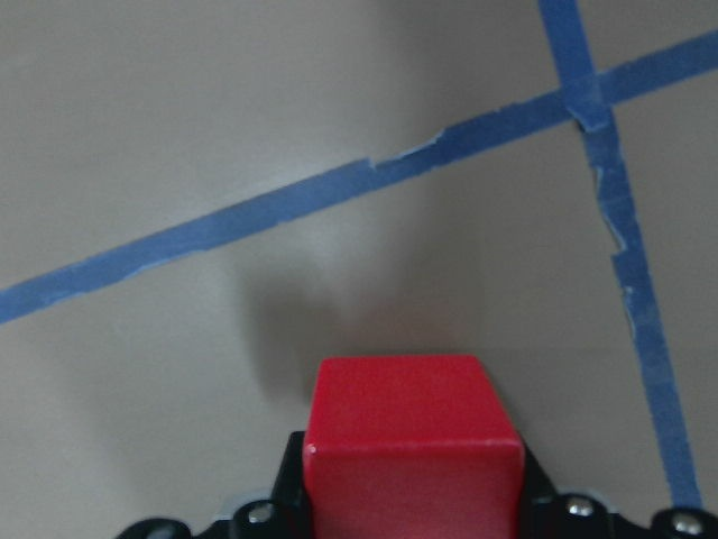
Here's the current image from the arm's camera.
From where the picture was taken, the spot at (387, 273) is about 16.0 cm away.
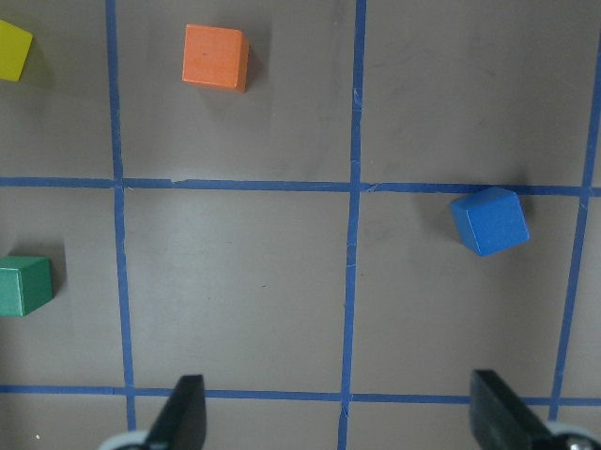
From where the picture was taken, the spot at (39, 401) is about 50.2 cm away.
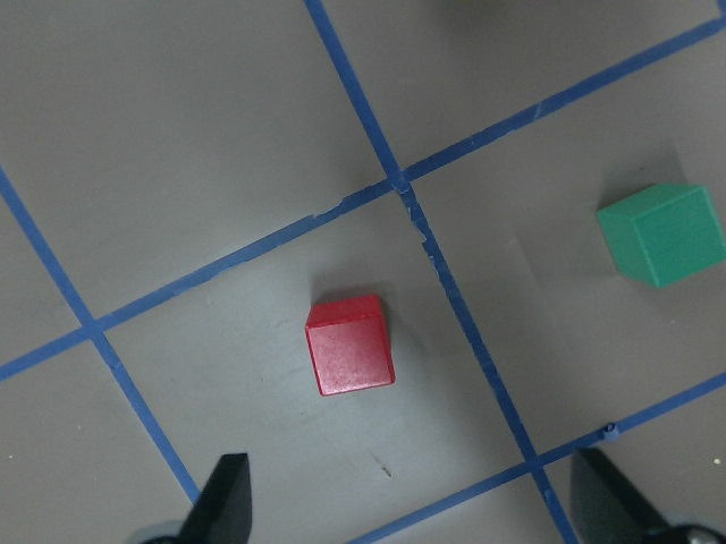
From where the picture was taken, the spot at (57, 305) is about 36.7 cm away.
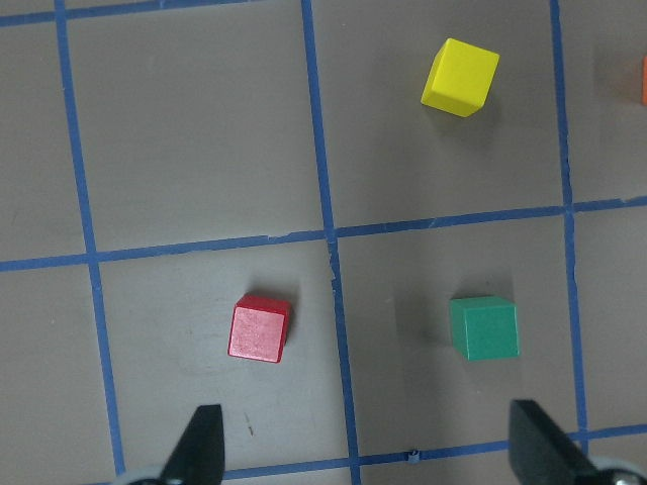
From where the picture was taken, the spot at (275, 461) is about 48.4 cm away.
